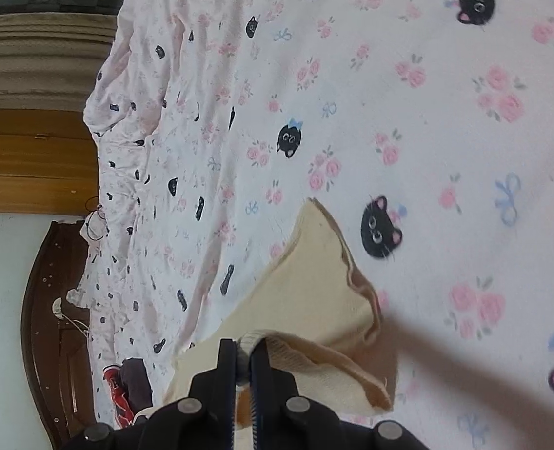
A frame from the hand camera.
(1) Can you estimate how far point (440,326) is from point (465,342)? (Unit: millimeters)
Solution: My estimate is 15 mm.
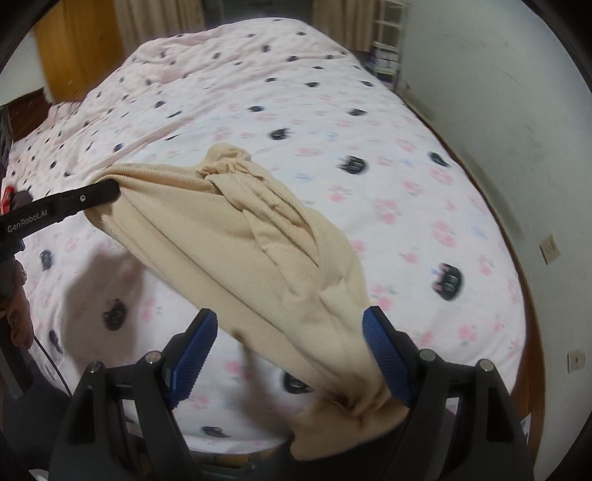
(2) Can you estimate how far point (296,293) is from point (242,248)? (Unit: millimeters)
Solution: My estimate is 54 mm.
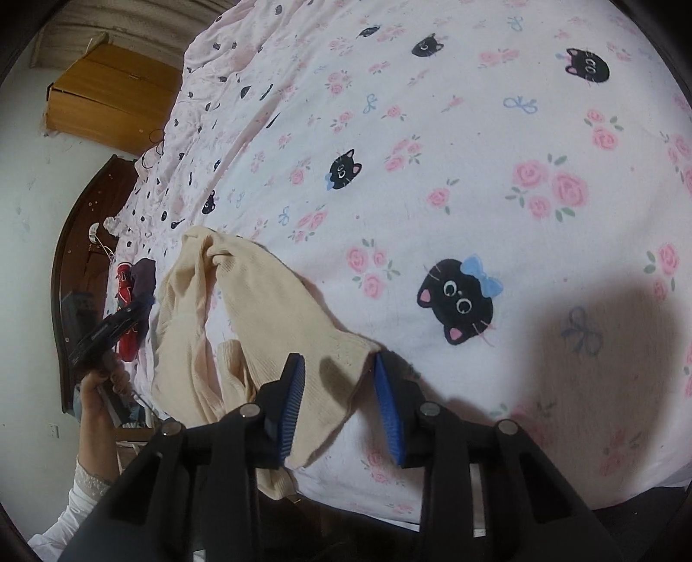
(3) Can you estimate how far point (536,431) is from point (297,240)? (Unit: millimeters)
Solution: My estimate is 169 mm.
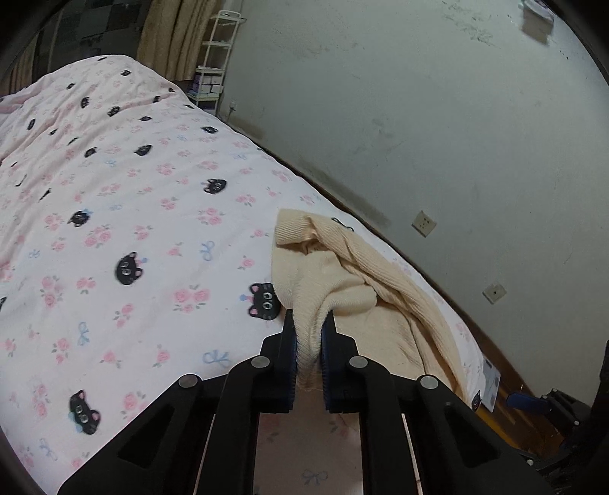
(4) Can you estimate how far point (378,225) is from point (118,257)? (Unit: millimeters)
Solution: My estimate is 1029 mm.
